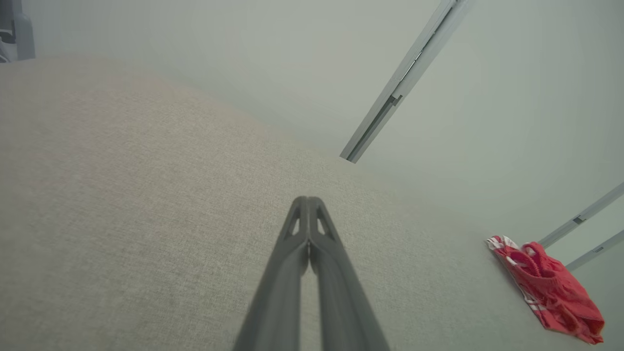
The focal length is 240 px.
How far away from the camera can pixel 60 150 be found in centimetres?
19.2

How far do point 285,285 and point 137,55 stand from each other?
2.621 ft

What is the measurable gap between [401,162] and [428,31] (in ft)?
1.27

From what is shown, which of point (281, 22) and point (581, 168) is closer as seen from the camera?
point (281, 22)

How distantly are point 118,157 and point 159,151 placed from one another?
0.04 m

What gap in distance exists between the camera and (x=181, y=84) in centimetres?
39.8

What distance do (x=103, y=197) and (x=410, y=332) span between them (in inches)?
11.56

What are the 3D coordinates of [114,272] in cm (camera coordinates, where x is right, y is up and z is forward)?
(-13.0, -5.6, 15.0)

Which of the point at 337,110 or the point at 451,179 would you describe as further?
the point at 451,179

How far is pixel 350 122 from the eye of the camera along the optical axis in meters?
0.73

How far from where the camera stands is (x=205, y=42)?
1.937ft

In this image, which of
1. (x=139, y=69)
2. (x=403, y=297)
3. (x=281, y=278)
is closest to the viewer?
(x=281, y=278)

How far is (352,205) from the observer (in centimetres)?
34.5

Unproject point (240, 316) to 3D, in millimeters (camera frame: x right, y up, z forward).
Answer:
(-52, -93, 169)

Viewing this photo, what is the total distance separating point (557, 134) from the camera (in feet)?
2.50

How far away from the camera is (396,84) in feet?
2.25

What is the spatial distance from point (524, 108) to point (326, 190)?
2.558 ft

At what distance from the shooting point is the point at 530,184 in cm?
86.8

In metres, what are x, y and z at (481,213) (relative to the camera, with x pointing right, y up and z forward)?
(0.678, -0.110, 0.947)

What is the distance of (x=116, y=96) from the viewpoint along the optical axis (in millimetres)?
283

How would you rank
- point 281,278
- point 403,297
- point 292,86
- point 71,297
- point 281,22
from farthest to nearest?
1. point 292,86
2. point 281,22
3. point 403,297
4. point 71,297
5. point 281,278

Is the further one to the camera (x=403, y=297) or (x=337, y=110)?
(x=337, y=110)

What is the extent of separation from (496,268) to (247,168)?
0.47 meters
